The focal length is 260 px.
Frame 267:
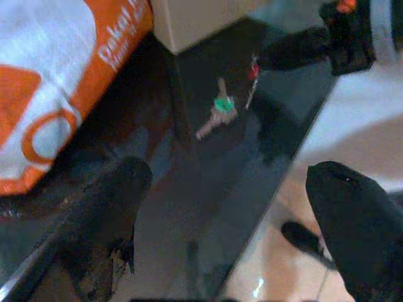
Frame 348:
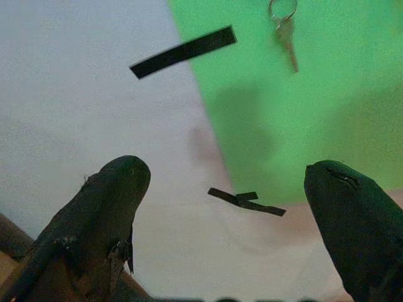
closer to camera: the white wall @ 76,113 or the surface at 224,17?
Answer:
surface at 224,17
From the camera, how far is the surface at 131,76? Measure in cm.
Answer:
27.7
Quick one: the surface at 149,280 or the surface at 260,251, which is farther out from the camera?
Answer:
surface at 149,280
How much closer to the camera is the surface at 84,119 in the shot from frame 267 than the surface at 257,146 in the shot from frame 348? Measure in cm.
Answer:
4.2
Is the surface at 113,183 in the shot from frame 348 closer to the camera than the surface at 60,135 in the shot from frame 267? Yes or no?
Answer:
Yes
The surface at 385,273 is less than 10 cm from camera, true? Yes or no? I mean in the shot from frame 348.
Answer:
Yes
